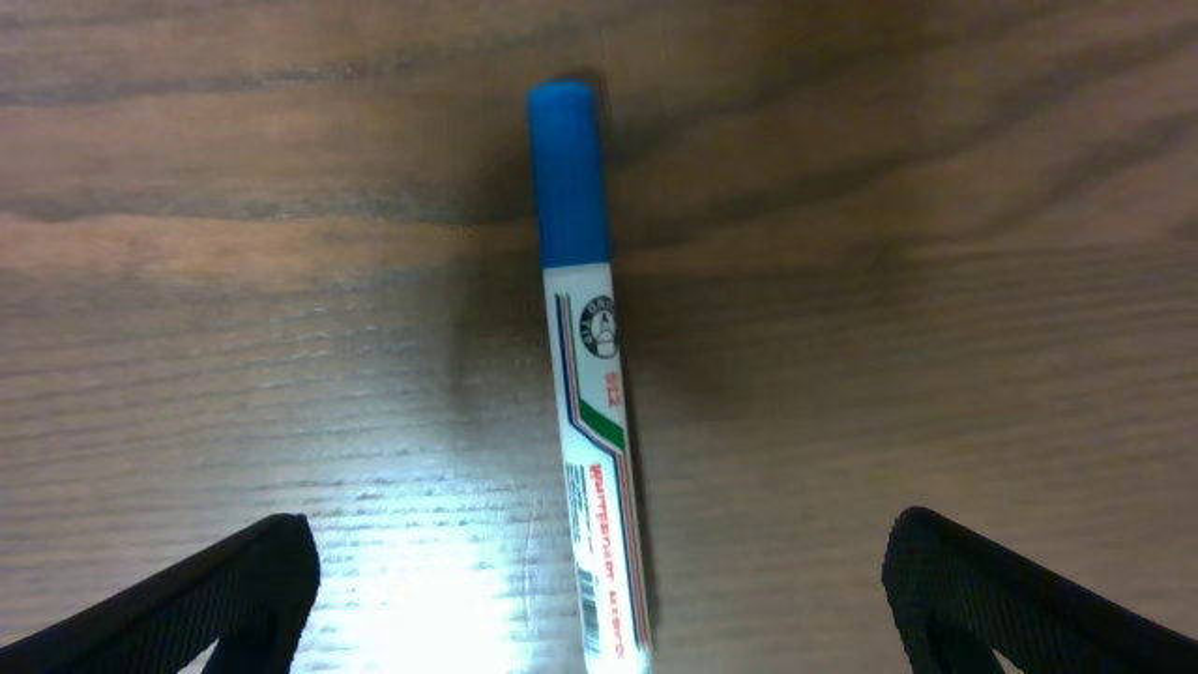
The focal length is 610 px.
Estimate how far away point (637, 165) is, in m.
0.142
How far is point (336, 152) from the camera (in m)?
0.140
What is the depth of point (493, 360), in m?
0.145
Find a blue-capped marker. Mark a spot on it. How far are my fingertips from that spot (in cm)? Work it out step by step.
Where the fingertips would meet: at (592, 557), depth ≈ 9.5 cm
Blue-capped marker: at (568, 156), depth ≈ 12.9 cm
Ahead = object depth − fingertip depth = 12.9 − 9.5 = 3.4 cm
Right of the fingertips ≈ -0.5 cm
Down from the fingertips ≈ -7.3 cm
Straight-line distance = √(ahead² + right² + down²) = √(3.4² + (-0.5)² + (-7.3)²) = 8.1 cm
